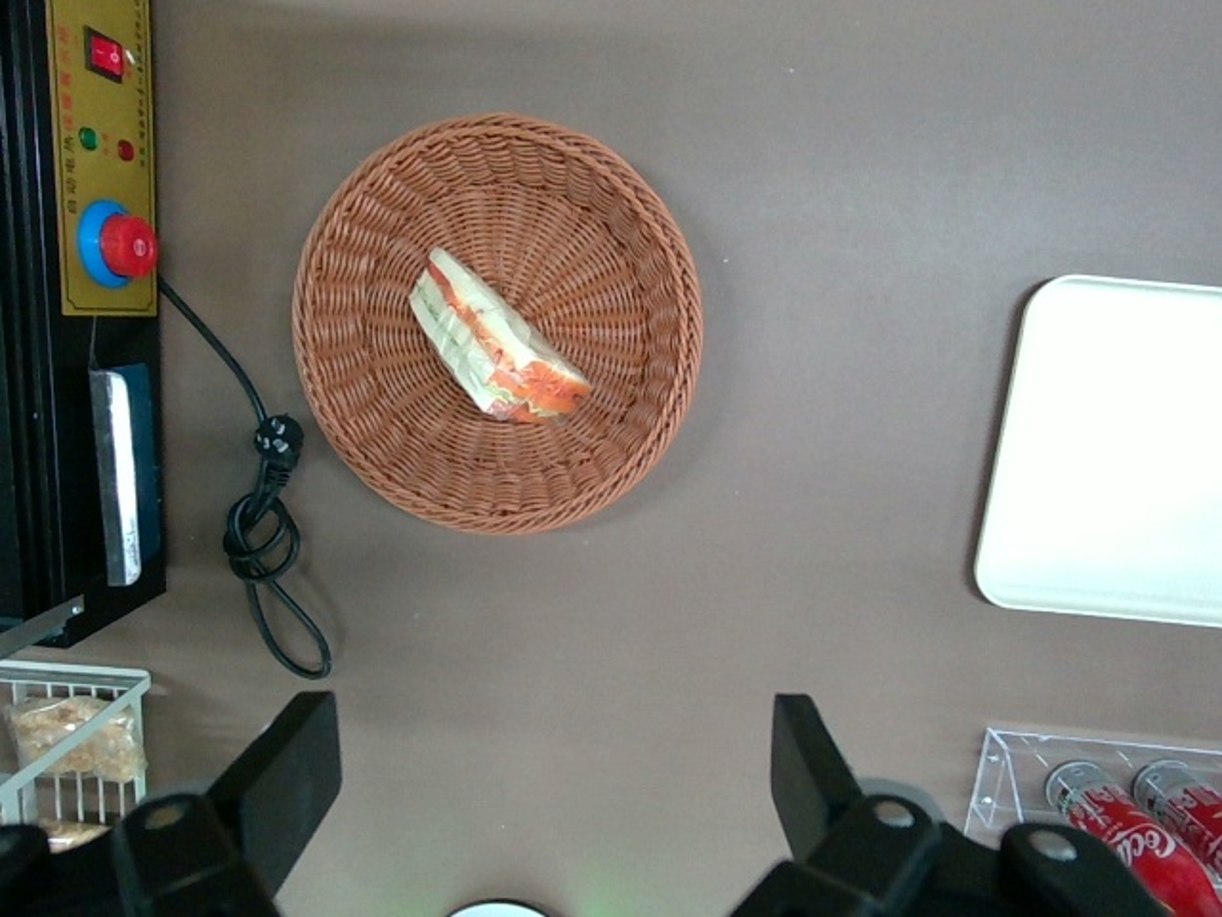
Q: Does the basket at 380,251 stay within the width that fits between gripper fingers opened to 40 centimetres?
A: yes
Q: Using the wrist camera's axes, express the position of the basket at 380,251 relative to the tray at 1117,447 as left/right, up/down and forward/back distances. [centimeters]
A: left: 56.8 centimetres / up: 14.5 centimetres / back: 2.7 centimetres
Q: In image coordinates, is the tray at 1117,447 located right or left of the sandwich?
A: right
